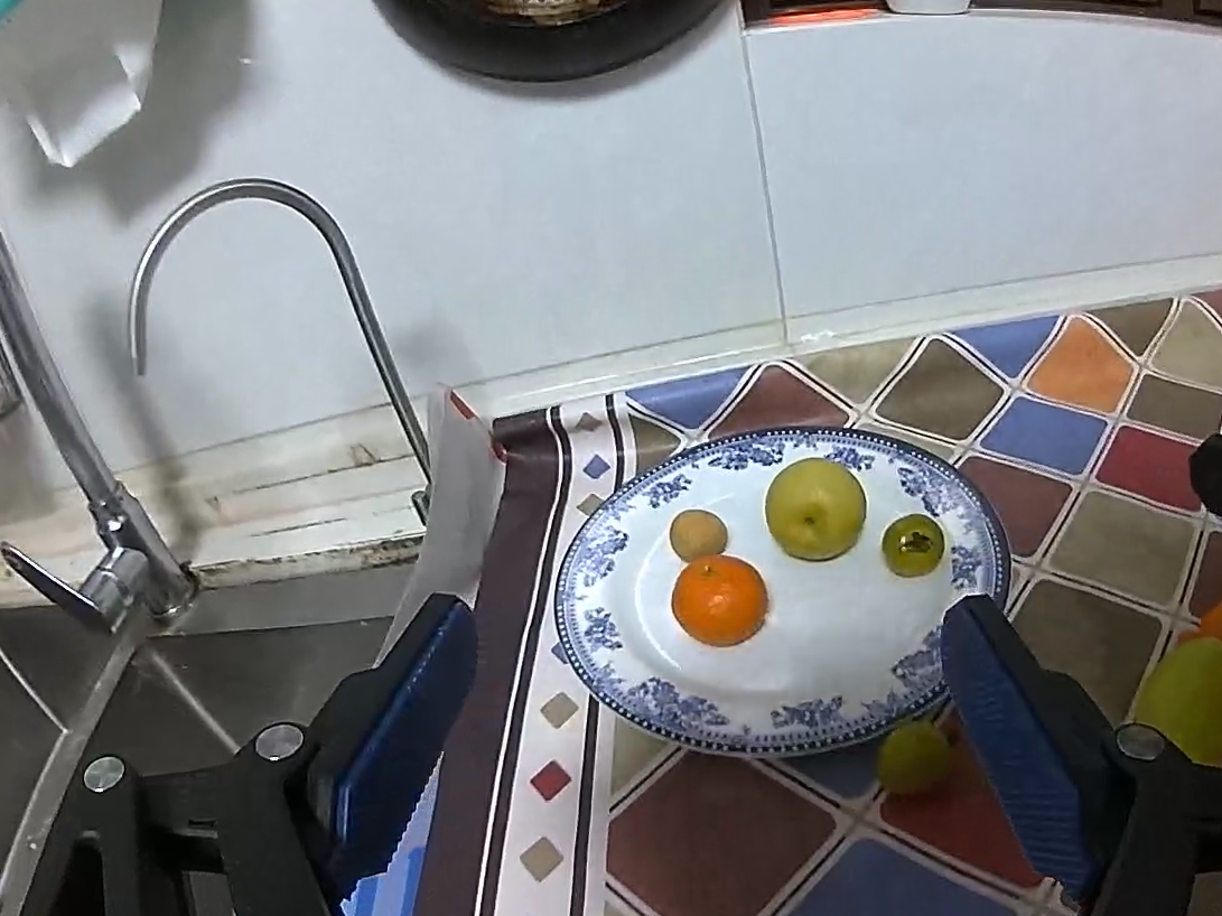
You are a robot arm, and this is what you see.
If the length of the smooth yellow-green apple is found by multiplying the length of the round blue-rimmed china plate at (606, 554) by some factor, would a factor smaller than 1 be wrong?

no

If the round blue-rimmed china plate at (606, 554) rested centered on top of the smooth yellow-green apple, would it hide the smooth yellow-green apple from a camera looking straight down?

yes

